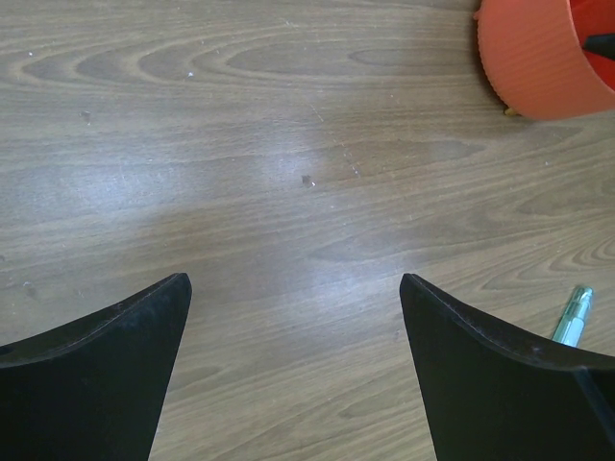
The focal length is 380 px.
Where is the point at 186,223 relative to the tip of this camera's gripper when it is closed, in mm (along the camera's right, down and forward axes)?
(-78, -27, 108)

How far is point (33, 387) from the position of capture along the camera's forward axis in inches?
2.63

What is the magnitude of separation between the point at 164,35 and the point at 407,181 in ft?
0.692

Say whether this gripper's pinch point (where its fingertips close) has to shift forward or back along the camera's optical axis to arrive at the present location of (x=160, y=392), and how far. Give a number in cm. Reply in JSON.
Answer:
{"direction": "back", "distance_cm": 2.7}

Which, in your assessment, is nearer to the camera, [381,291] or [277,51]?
[277,51]

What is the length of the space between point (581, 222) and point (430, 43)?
25.4 centimetres

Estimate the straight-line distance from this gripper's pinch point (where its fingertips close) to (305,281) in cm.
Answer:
14.3

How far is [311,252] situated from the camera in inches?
11.46

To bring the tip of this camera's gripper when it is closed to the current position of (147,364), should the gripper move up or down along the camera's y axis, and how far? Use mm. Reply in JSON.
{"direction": "down", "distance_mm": 20}

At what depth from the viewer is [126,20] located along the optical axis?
0.236 meters

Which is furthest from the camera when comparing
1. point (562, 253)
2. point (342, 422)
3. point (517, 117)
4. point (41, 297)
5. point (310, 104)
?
point (562, 253)

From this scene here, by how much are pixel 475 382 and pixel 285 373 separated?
22.5cm

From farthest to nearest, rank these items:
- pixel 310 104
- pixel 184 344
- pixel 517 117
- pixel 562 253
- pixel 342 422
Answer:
pixel 562 253, pixel 517 117, pixel 342 422, pixel 310 104, pixel 184 344

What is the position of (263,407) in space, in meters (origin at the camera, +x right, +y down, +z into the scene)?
(-0.035, 0.132, 0.285)

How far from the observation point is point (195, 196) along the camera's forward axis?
0.848ft

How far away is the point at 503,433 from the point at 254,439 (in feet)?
0.836

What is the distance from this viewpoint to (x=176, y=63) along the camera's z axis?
24.9 cm

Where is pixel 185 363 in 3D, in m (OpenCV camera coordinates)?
(-0.087, 0.090, 0.263)

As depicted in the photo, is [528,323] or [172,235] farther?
[528,323]

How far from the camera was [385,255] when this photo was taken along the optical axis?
1.032 ft

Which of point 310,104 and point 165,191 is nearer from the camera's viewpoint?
point 165,191

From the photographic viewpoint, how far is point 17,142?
22.1cm

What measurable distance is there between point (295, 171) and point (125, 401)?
20.9 centimetres

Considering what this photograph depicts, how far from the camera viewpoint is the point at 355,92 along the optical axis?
0.969ft

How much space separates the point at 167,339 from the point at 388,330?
22.9 centimetres

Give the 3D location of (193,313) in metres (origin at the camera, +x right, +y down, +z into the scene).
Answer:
(-0.081, 0.055, 0.263)

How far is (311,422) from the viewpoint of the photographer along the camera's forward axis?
0.300 m
